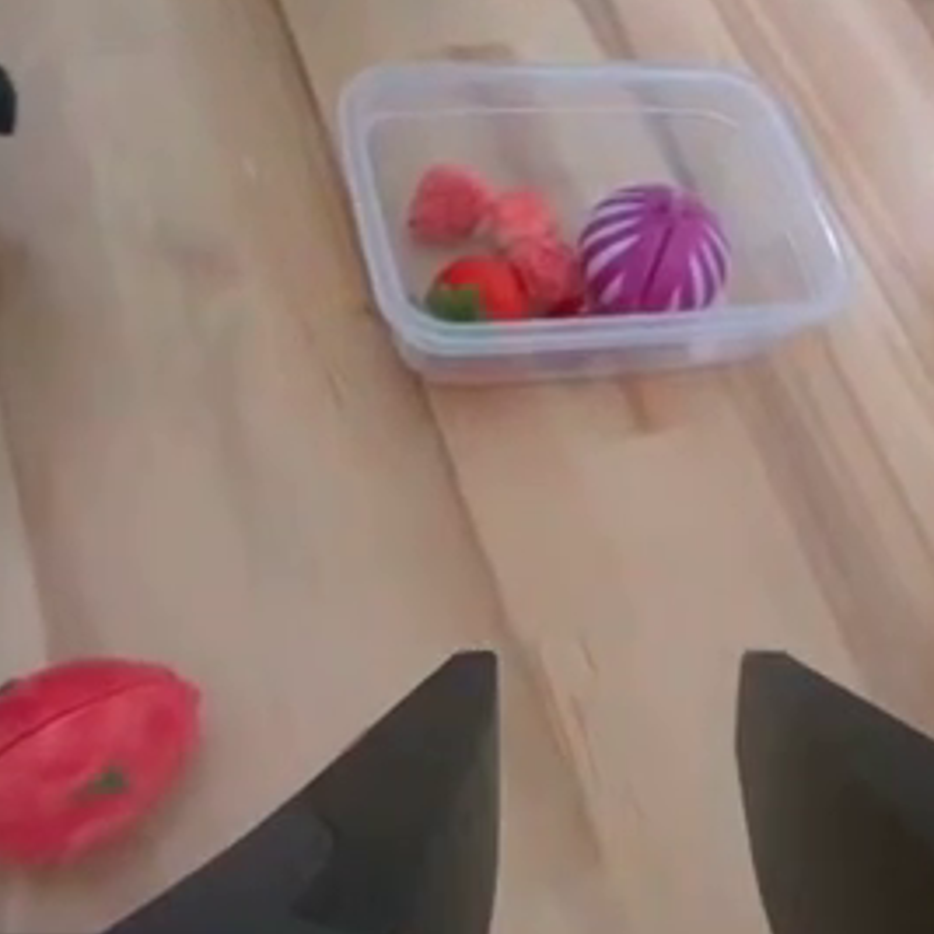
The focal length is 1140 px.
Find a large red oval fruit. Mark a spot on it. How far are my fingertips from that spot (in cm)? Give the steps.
Where the fingertips would meet: pixel (634, 688), depth ~ 10.9 cm
Large red oval fruit: pixel (71, 746), depth ~ 28.1 cm
Forward = object depth - fingertip depth = 28.1 - 10.9 = 17.2 cm
Right of the fingertips ~ -12.3 cm
Down from the fingertips ~ 4.4 cm
Straight-line distance = sqrt(forward**2 + right**2 + down**2) = sqrt(17.2**2 + (-12.3)**2 + 4.4**2) = 21.6 cm
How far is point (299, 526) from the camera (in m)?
0.372
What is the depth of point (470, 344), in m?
0.360
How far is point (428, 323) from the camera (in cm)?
35.7
